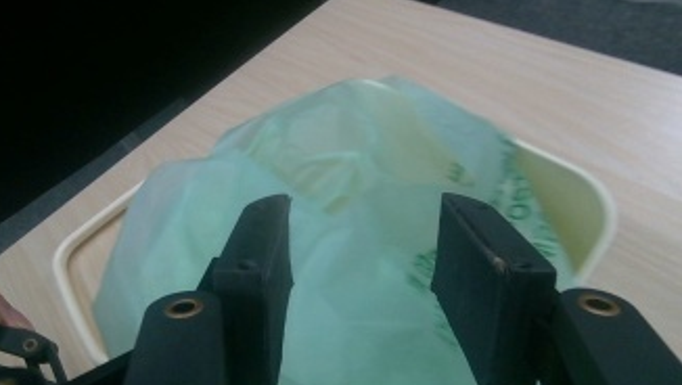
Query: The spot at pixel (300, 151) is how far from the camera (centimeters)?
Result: 22.3 cm.
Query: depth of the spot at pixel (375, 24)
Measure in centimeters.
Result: 52.8 cm.
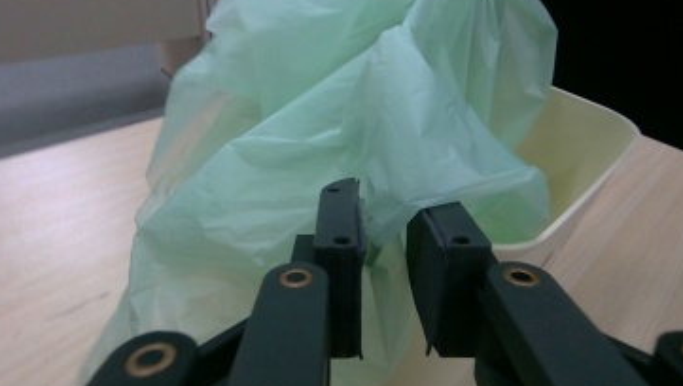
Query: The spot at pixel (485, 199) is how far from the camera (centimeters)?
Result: 10.8 cm.
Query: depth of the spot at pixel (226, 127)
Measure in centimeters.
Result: 17.5 cm.
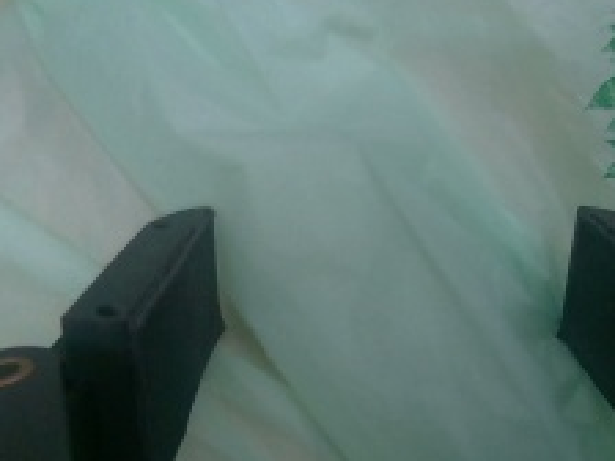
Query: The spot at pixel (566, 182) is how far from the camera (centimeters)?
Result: 11.1 cm.
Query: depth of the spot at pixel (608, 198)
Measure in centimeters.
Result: 10.9 cm.
